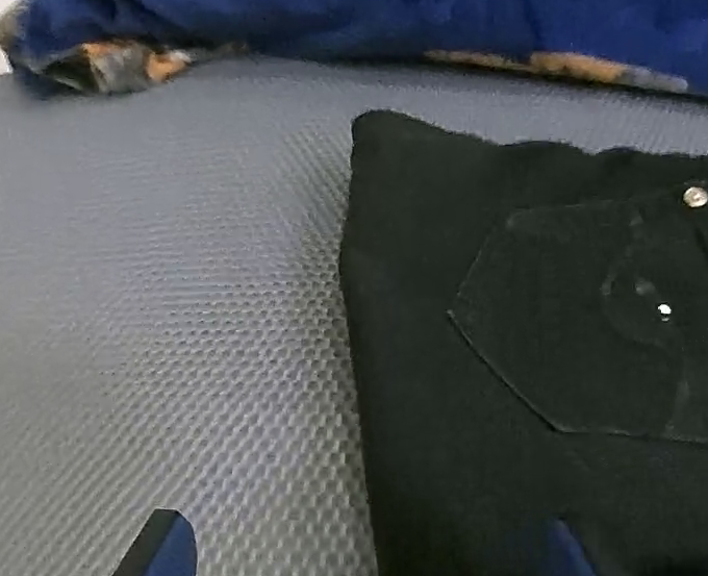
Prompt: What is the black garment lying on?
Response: The black garment is lying on a grey textured surface.

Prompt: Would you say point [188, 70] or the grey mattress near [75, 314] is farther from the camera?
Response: point [188, 70]

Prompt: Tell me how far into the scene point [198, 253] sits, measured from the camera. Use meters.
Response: 0.299

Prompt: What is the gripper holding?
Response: Nothing that can be seen.

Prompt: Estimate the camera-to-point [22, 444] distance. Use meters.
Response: 0.230

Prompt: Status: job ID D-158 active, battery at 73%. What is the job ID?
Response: The job ID is D-158.

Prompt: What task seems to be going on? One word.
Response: Folding

